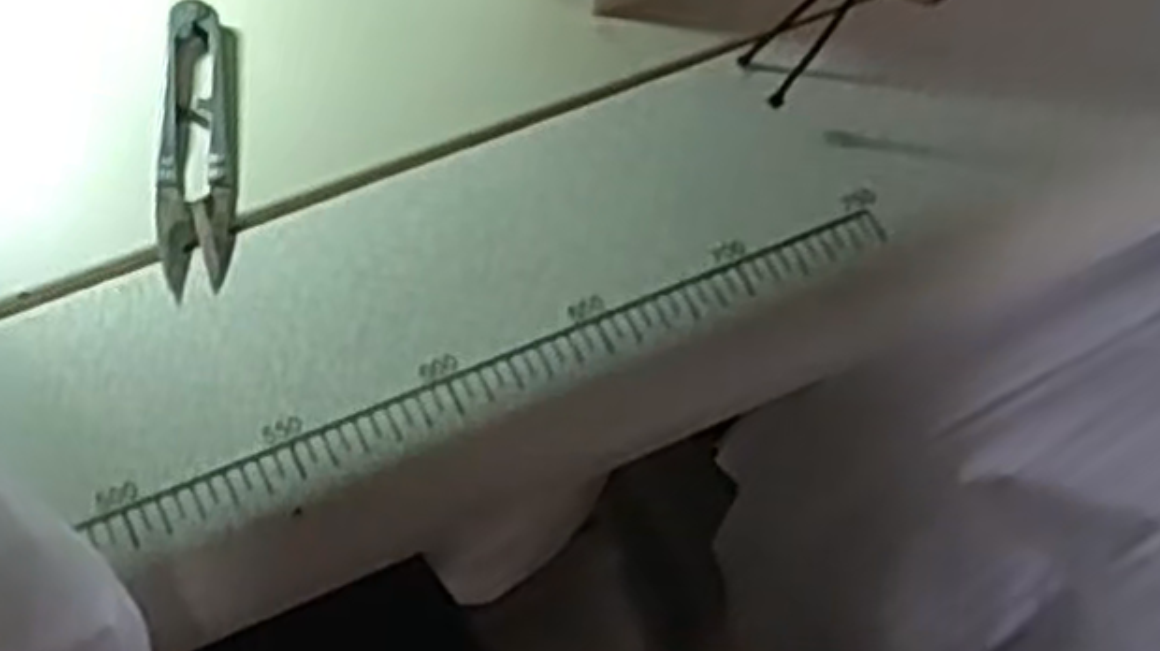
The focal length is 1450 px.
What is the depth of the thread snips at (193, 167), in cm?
45.8
